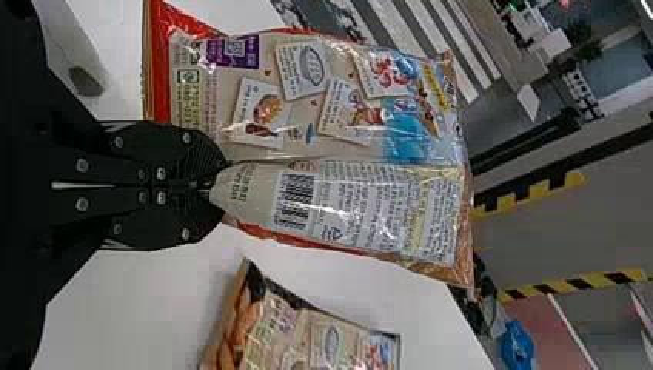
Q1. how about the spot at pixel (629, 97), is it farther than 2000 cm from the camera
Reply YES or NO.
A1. NO.

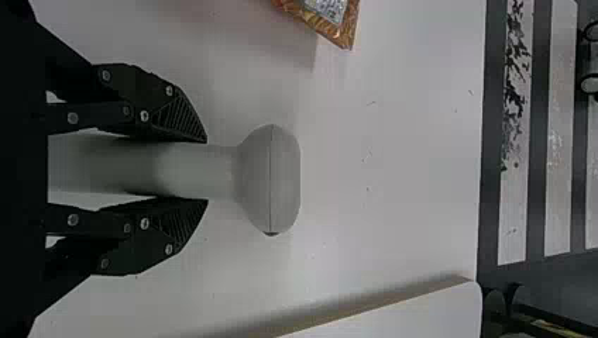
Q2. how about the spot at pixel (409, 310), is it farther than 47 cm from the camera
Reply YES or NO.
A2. NO.

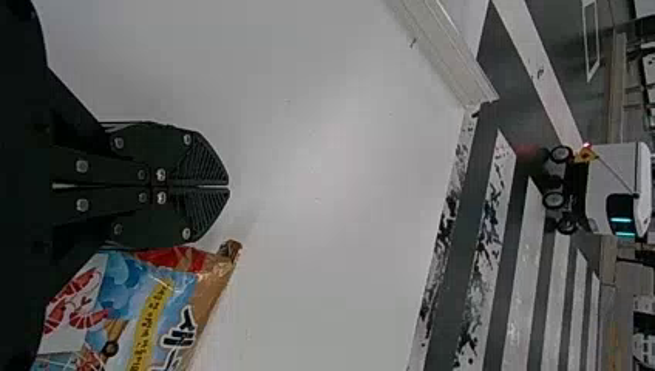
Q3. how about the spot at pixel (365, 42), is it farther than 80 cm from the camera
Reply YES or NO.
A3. NO.

